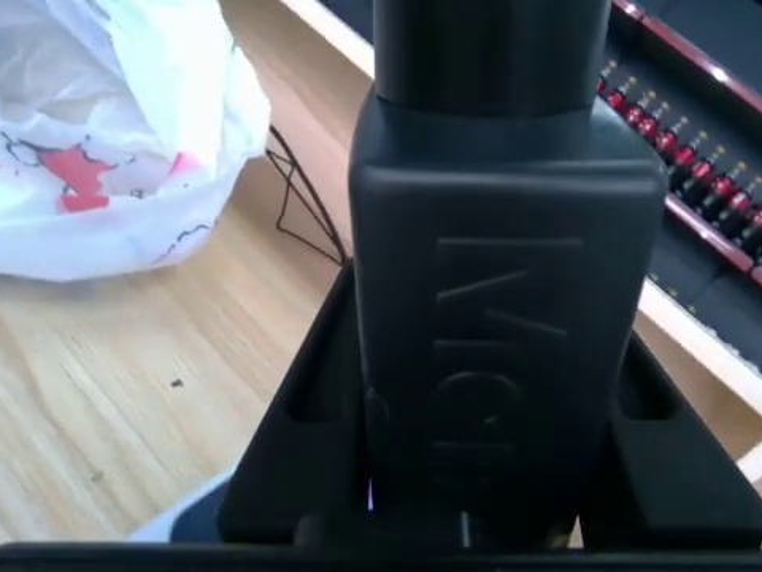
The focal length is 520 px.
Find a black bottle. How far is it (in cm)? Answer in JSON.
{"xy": [507, 175], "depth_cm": 5.4}
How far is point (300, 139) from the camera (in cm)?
57.1
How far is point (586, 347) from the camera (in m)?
0.06
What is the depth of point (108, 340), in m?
0.26
